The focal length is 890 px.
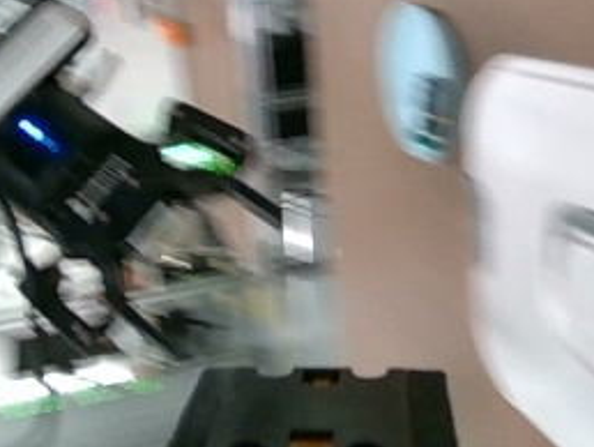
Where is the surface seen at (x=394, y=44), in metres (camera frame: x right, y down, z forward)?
(0.118, -0.215, 1.057)

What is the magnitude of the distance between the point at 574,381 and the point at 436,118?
19.73 inches

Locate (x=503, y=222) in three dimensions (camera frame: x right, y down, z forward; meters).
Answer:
(0.132, -0.001, 0.565)

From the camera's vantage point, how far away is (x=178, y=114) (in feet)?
1.61

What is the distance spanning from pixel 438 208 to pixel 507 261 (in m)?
0.50

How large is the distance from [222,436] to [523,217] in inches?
16.99

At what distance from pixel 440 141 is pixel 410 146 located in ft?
0.24

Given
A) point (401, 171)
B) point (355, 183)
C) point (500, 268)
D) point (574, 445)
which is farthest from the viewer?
point (355, 183)

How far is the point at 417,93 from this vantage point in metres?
1.00

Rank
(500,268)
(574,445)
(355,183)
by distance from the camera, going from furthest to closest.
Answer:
(355,183) → (500,268) → (574,445)

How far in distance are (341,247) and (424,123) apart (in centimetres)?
51.6

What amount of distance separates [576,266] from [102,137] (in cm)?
26.5

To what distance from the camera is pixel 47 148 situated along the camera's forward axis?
47.0cm

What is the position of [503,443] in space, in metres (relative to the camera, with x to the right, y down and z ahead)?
(0.227, 0.239, 0.998)

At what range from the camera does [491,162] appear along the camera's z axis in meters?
0.56

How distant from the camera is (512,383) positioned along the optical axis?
59.4 cm

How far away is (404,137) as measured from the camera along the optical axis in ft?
3.48

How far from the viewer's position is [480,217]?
1.949ft

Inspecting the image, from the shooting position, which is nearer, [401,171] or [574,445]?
[574,445]

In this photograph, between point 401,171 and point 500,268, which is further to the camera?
point 401,171

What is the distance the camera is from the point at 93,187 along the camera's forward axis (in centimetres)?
47.0

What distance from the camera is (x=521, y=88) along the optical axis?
0.51 metres

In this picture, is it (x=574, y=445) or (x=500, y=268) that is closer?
(x=574, y=445)
